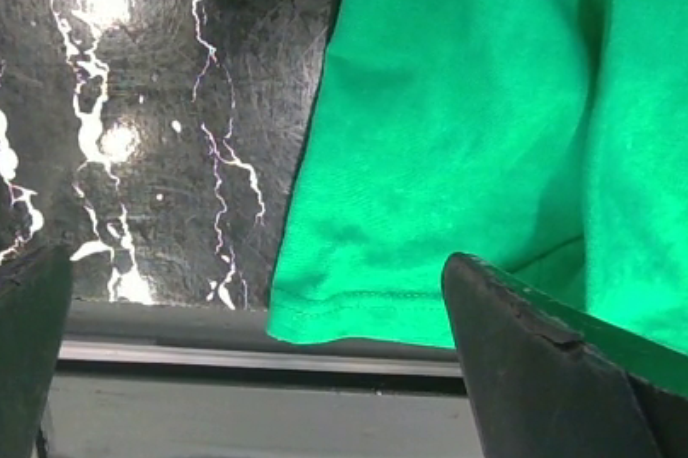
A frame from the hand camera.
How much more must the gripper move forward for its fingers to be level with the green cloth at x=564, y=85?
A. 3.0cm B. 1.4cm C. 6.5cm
C
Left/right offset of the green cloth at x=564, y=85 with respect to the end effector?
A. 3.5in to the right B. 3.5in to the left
A
